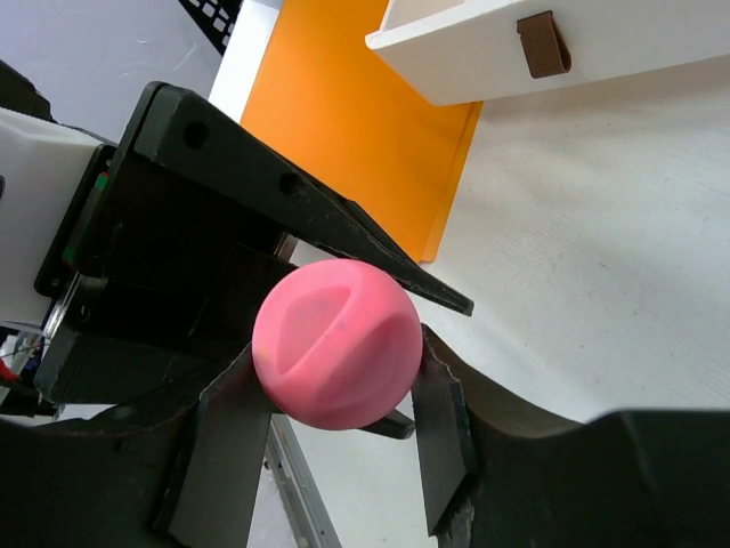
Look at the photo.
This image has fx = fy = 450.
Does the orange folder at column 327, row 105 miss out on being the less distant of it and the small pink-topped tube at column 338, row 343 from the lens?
yes
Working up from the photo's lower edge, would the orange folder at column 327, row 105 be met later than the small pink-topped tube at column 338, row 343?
yes
